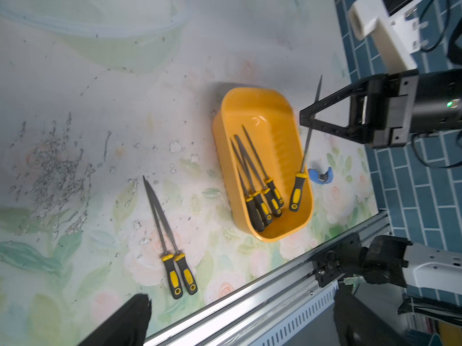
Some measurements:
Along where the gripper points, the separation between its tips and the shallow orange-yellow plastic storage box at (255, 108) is 0.34 metres.
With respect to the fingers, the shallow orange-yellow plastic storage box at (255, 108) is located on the right.
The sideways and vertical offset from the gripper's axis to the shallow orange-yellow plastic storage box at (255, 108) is 0.03 metres right and 0.04 metres up.
